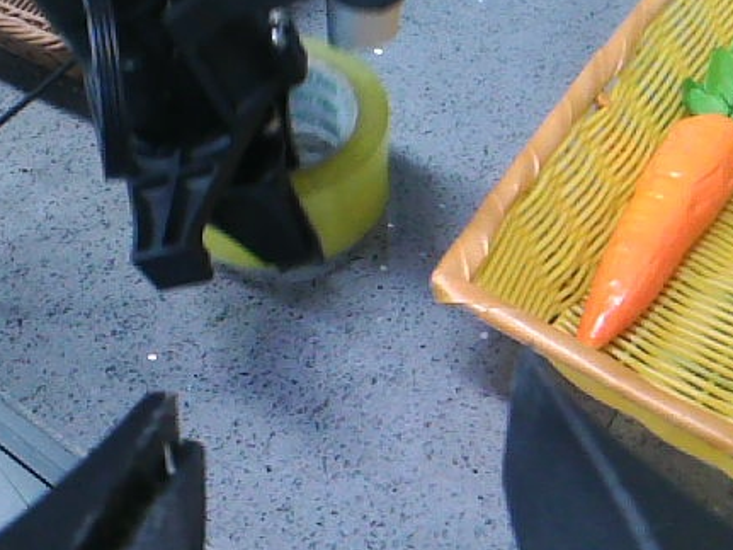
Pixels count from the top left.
Prompt: Which side of the gripper, right or left, faces away from the toy carrot located at <689, 177> in the camera image?
(A) left
(B) right
Response: (A)

Prompt: Sweeping the yellow tape roll located at <339, 108> closer to the toy carrot located at <689, 177>: fingers go on which side of the yellow tape roll located at <339, 108>, left or right, in the camera view?
(A) left
(B) right
Response: (A)

